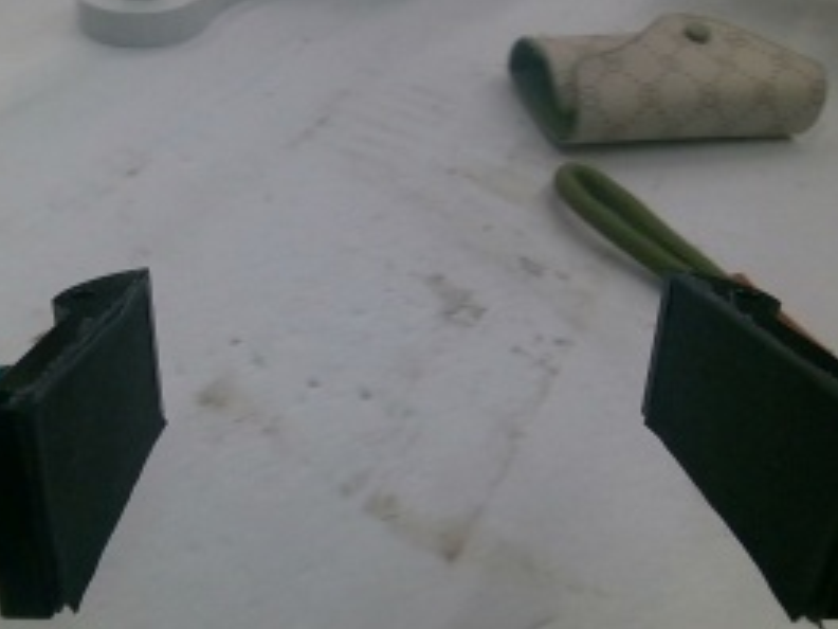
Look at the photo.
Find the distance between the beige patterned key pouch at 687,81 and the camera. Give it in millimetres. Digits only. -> 256
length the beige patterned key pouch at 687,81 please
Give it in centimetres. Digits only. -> 11.7
